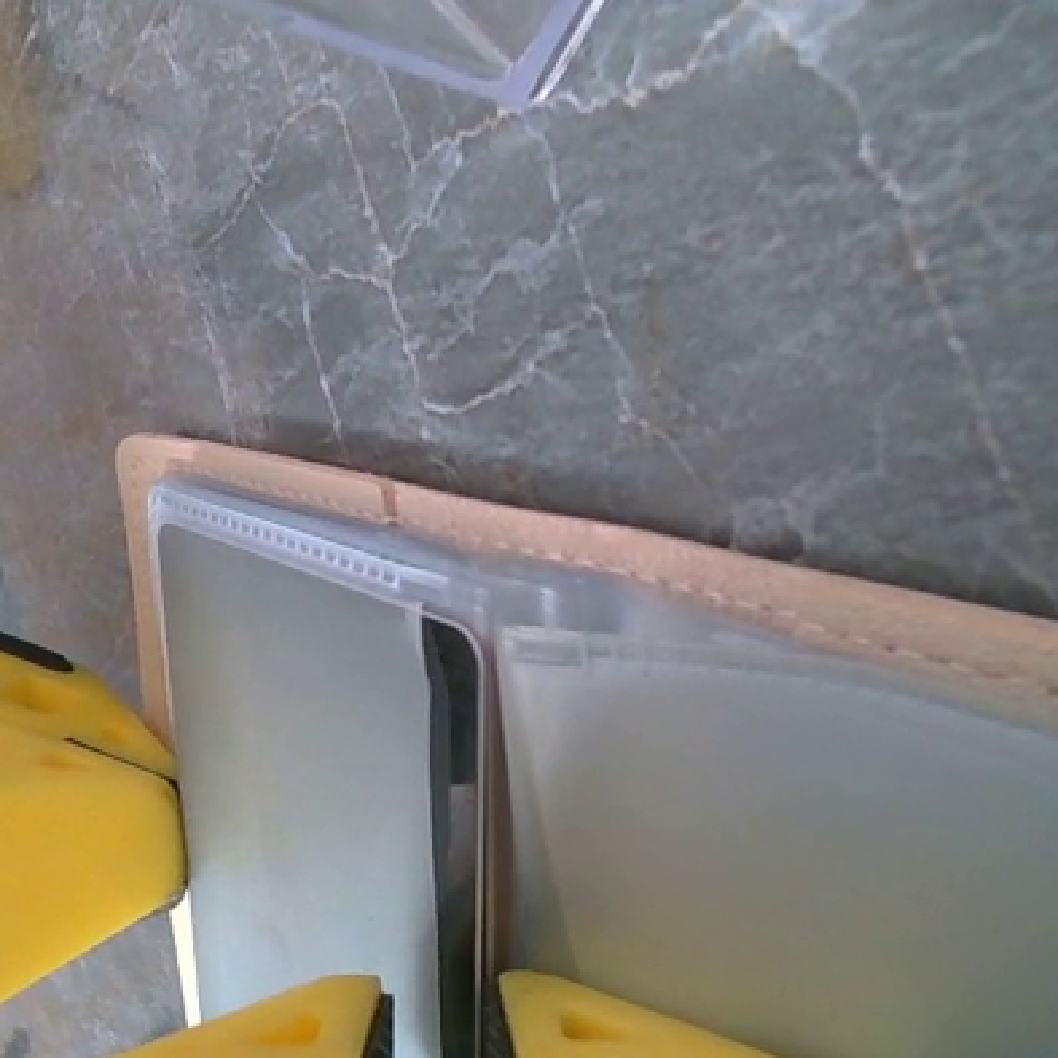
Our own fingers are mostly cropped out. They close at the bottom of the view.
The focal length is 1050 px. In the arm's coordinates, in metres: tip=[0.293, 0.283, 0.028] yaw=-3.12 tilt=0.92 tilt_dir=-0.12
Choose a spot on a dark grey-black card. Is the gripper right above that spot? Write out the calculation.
Dark grey-black card: pixel (455, 798)
Spot straight below the gripper: (472, 1003)
Offset right in the picture ≈ -0.004 m
Offset up in the picture ≈ 0.018 m
Picture right, in the arm's axes = (cos(yaw), sin(yaw)) = (cos(-3.12), sin(-3.12)) = (-1.000, -0.022)
Picture up, in the arm's axes = (-sin(yaw), cos(yaw)) = (0.022, -1.000)
Move = offset right · picture right + offset up · picture up = -0.004 · (-1.000, -0.022) + 0.018 · (0.022, -1.000) = (0.004, -0.018) m
Goal = tip + move = (0.293, 0.283) + (0.004, -0.018) = (0.297, 0.265) m
Length of the move = √(0.004² + (-0.018)²) = 0.018 m
Lined up (within 0.02 m)? 0.018 < 0.02, so yes
